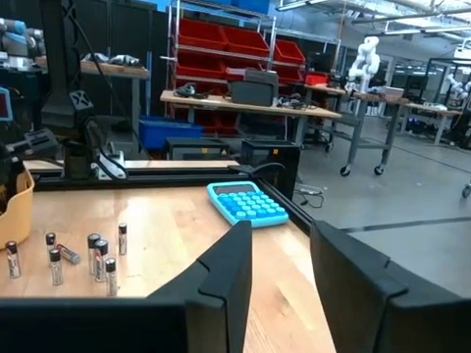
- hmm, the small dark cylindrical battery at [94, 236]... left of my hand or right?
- From what I can see, left.
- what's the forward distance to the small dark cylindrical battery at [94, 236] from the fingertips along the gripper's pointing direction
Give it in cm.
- 22.7 cm or so.
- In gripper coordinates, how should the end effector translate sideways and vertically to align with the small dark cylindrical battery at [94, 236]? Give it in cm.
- The gripper should go 19.4 cm to the left and 13.9 cm down.
